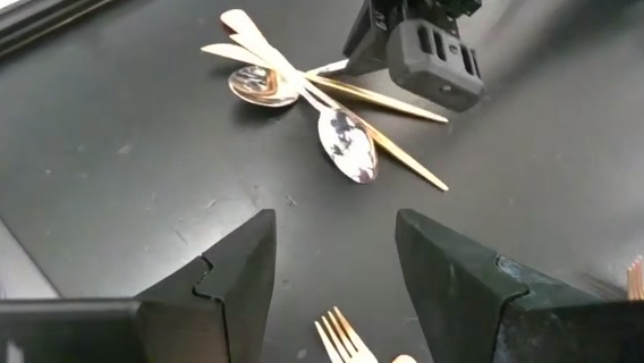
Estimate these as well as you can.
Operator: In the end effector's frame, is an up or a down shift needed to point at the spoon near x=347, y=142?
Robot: The gripper should go down.
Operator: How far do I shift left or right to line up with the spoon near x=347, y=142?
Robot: About 2.4 cm right.
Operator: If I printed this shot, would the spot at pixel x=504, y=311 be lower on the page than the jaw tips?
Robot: Yes.
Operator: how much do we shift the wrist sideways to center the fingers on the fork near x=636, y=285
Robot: 25.2 cm right.
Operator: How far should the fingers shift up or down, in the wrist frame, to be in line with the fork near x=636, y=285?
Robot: You need 13.4 cm down.
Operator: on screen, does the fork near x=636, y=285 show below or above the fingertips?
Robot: The fork near x=636, y=285 appears below the fingertips in the image.
